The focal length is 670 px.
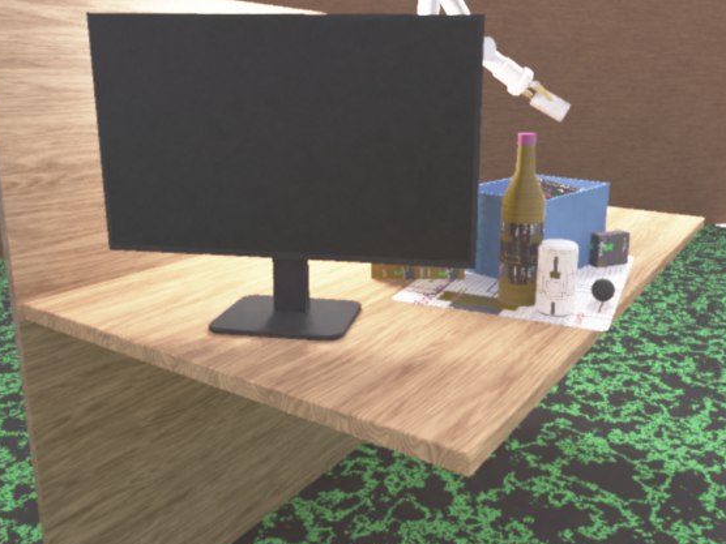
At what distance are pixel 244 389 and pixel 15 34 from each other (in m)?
0.709

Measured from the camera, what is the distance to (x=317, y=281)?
1327 millimetres

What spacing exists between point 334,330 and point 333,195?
21.1 cm

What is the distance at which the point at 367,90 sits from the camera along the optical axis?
988 millimetres

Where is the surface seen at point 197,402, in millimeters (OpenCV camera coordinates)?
(-374, 296, 1587)

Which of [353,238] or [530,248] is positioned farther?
[530,248]

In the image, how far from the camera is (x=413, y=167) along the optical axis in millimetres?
1006

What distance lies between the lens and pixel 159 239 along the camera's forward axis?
3.717 ft

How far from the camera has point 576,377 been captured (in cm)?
261.1

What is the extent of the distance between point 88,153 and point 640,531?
1.599 meters

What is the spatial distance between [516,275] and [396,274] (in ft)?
0.883

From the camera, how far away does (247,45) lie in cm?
100.9

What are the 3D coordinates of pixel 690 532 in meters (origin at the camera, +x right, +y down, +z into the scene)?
(0.860, 0.687, 1.724)

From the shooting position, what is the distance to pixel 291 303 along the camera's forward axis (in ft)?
3.692

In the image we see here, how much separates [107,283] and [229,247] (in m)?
0.349

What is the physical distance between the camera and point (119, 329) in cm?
109.6

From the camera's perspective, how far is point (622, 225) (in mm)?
1795

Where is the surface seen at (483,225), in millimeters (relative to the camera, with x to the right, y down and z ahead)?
(242, -94, 1318)

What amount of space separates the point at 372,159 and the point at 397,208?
8.3 cm
